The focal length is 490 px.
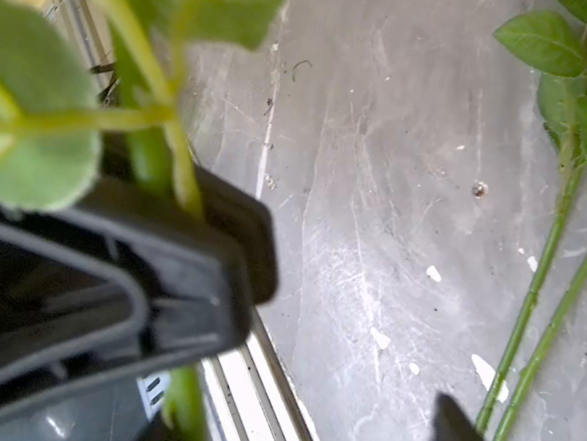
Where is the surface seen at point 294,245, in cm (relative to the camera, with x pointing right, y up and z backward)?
(0.2, -1.5, -38.2)

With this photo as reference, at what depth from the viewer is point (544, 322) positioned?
0.945 ft

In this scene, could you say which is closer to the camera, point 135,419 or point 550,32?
point 550,32

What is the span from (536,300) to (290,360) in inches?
6.81

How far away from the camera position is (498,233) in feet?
0.99

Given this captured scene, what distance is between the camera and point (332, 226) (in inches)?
14.37

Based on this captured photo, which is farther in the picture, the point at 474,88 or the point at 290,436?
the point at 290,436

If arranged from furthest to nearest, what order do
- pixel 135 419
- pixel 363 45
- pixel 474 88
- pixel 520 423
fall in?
pixel 135 419
pixel 363 45
pixel 474 88
pixel 520 423

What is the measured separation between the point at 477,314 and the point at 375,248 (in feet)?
0.25

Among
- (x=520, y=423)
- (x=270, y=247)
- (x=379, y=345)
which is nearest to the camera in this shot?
(x=270, y=247)

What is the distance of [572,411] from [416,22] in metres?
0.24

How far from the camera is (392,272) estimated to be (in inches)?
13.29

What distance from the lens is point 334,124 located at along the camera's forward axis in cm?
37.1

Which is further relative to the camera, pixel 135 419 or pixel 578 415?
pixel 135 419

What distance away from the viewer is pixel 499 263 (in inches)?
11.91

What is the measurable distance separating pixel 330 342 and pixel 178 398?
273mm

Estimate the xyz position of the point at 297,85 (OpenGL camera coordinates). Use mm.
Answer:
(4, 105, -393)

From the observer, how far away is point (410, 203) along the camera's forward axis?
334mm

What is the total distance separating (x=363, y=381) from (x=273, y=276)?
28.7cm

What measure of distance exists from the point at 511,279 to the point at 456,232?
0.04m

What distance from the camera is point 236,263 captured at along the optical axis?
0.216ft

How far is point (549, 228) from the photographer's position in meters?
0.29

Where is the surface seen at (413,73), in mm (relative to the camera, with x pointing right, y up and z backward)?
(87, 100, -340)
